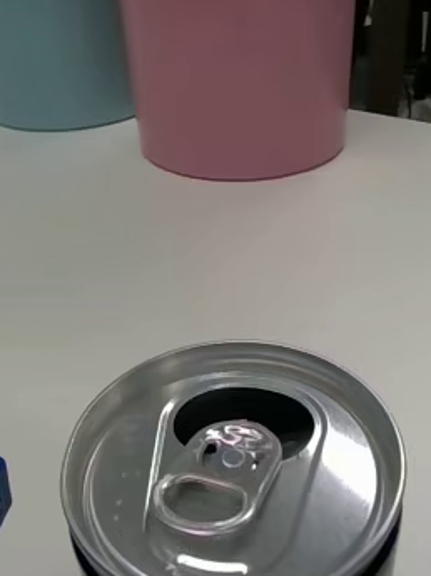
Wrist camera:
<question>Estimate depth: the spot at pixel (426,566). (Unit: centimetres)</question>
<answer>18.9 centimetres</answer>
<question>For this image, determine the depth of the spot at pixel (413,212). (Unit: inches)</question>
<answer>14.6 inches</answer>
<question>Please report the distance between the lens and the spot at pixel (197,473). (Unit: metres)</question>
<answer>0.096 metres</answer>
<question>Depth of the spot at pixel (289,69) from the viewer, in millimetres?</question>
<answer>382 millimetres</answer>
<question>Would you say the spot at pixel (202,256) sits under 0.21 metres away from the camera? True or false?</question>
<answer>False</answer>
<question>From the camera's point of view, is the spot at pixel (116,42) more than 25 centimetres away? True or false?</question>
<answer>True</answer>
